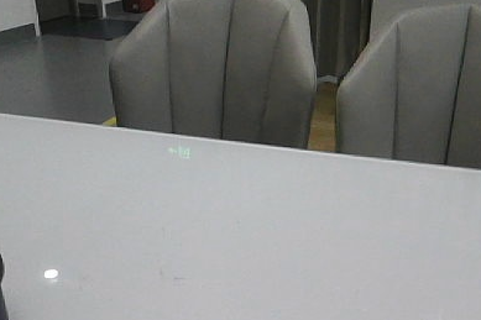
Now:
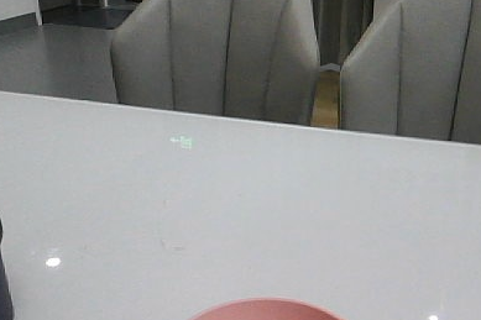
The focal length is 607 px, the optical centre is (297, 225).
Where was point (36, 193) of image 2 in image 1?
[36, 220]
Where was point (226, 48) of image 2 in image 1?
[225, 67]
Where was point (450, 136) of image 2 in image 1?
[446, 155]
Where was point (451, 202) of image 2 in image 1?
[447, 228]
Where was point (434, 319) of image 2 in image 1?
out of view
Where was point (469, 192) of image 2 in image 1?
[465, 218]
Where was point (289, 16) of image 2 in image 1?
[287, 36]
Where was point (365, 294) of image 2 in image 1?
out of view
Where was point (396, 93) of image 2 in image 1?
[393, 112]
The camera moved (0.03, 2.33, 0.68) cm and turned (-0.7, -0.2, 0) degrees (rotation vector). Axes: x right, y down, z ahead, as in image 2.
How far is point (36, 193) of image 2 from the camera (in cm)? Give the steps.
In image 1: (36, 220)
Lens distortion: small
Without the rotation = (36, 220) rotated by (0.7, 0.2, 0) degrees = (38, 213)
Disparity in y = 213 − 193 = 20 px
Pixels from centre = 213 − 225 = -12 px
Depth = (focal length × move down − pixels from centre × move ahead) ÷ disparity = (607 × 2.33 − (-12) × 0.68) ÷ 20 = (1414.31 − (-8.16)) ÷ 20 = 1422.47 ÷ 20 = 71.1 cm
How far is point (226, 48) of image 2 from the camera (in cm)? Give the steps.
In image 1: (225, 67)
Lens distortion: small
Without the rotation = (225, 67) rotated by (0.7, 0.2, 0) degrees = (227, 59)
Disparity in y = 59 − 48 = 11 px
Pixels from centre = 59 − 225 = -166 px
Depth = (focal length × move down − pixels from centre × move ahead) ÷ disparity = (607 × 2.33 − (-166) × 0.68) ÷ 11 = (1414.31 − (-112.88)) ÷ 11 = 1527.19 ÷ 11 = 138.8 cm
